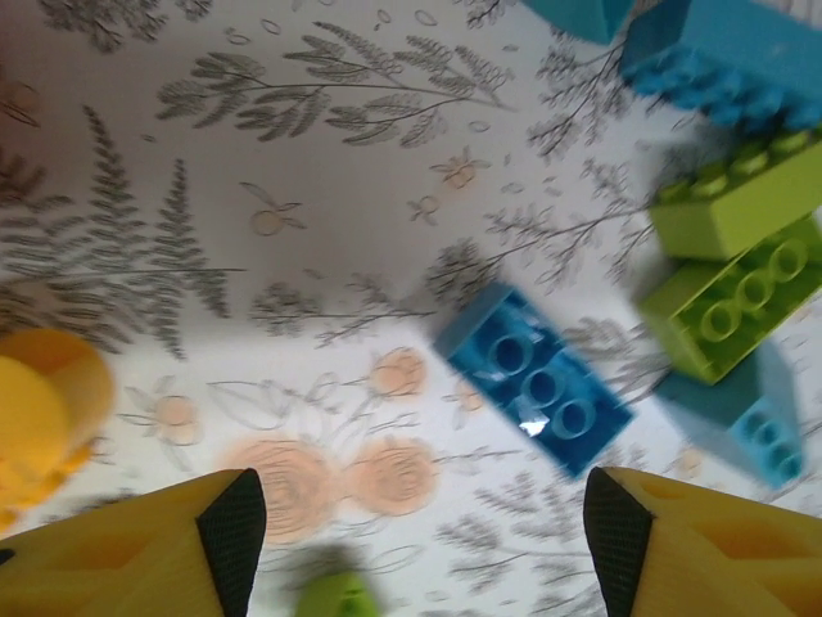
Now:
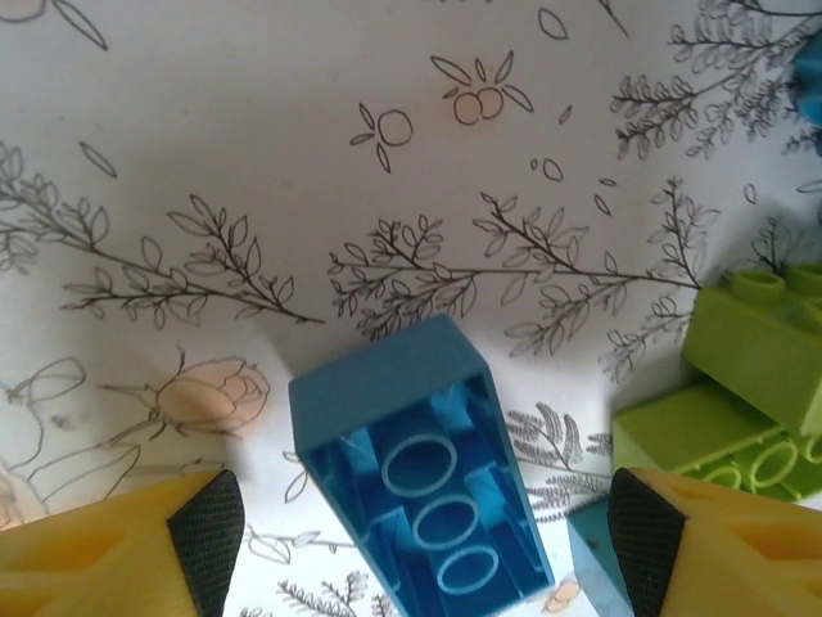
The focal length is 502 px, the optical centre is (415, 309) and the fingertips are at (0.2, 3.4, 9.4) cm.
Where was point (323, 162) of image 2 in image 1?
[402, 234]
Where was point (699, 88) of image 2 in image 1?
[571, 112]
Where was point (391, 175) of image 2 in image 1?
[436, 226]
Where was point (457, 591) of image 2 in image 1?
[574, 435]
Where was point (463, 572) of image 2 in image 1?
[572, 421]
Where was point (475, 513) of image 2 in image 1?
[554, 378]
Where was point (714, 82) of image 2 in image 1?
[579, 106]
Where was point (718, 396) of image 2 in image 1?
[702, 265]
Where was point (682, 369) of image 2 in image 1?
[670, 262]
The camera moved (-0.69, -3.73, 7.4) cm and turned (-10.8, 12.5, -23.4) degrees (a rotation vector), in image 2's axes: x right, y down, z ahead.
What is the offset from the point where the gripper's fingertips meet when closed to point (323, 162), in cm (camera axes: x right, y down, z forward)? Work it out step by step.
Same point in image 1: (402, 234)
Lens distortion: small
Without the rotation = (402, 234) rotated by (10.8, -12.5, 23.4) degrees = (343, 111)
Shift in y = 111 - 162 = -51 px
Pixels from centre = 111 - 309 = -198 px
Depth = (focal length × move down - pixels from centre × move ahead) / shift = (502 × (-3.73) - (-198) × 7.4) / (-51) = (-1872.46 - (-1465.2)) / (-51) = -407.26 / (-51) = 8.0 cm
Right of the camera = (x - centre x) × depth / focal length = (323 - 415) × 8.0 / 502 = -1.5 cm
Down from the camera = (y - centre y) × depth / focal length = (162 - 309) × 8.0 / 502 = -2.3 cm
From the fingertips = (right, down, depth) - fingertips = (-1.5, -2.3, 8.0) - (0.2, 3.4, 9.4) = (-1.7, -5.7, -1.4) cm
Between the fingers? no
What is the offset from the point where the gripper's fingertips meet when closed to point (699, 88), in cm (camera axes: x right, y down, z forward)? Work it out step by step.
Same point in image 1: (571, 112)
Lens distortion: small
Without the rotation = (571, 112) rotated by (10.8, -12.5, 23.4) degrees = (552, 73)
Shift in x = 552 - 699 = -147 px
Pixels from centre = 552 - 415 = 137 px
Depth = (focal length × move right - pixels from centre × move ahead) / shift = (502 × (-0.69) - 137 × 7.4) / (-147) = (-346.38 - 1013.8) / (-147) = -1360.18 / (-147) = 9.3 cm
Right of the camera = (x - centre x) × depth / focal length = (699 - 415) × 9.3 / 502 = 5.3 cm
Down from the camera = (y - centre y) × depth / focal length = (88 - 309) × 9.3 / 502 = -4.1 cm
From the fingertips = (right, down, depth) - fingertips = (5.3, -4.1, 9.3) - (0.2, 3.4, 9.4) = (5.1, -7.5, -0.1) cm
Between the fingers? no
